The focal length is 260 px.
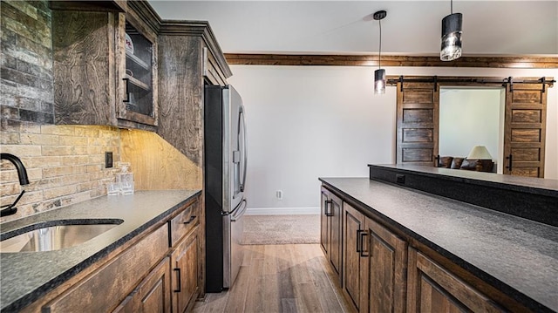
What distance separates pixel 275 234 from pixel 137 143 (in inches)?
88.5

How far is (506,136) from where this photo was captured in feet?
15.8

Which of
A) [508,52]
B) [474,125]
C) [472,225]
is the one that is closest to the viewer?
[472,225]

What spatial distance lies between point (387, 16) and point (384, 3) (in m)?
0.22

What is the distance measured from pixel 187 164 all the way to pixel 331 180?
1.43 meters

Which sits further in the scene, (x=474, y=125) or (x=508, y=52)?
(x=474, y=125)

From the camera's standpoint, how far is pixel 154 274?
1305 millimetres

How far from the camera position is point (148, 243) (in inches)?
49.6

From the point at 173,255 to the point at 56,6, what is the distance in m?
1.47

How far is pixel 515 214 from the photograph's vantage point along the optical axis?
122 centimetres

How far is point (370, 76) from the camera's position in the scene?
477 centimetres

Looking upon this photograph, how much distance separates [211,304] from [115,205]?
110 cm

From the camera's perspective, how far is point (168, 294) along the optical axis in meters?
1.47

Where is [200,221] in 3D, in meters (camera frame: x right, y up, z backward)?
(-0.61, -0.50, -2.06)

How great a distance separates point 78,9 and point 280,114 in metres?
3.48

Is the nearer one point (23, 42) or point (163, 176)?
point (23, 42)

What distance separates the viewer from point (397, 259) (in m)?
1.16

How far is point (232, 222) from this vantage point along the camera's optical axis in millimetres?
2221

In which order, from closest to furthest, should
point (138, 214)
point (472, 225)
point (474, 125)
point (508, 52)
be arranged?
point (472, 225)
point (138, 214)
point (508, 52)
point (474, 125)

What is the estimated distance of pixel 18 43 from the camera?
1229 millimetres

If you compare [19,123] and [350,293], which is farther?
[350,293]

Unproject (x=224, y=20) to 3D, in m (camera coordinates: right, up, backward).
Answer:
(-0.72, 1.80, -3.49)

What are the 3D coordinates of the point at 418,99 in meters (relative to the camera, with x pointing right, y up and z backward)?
(2.51, 1.02, -4.76)
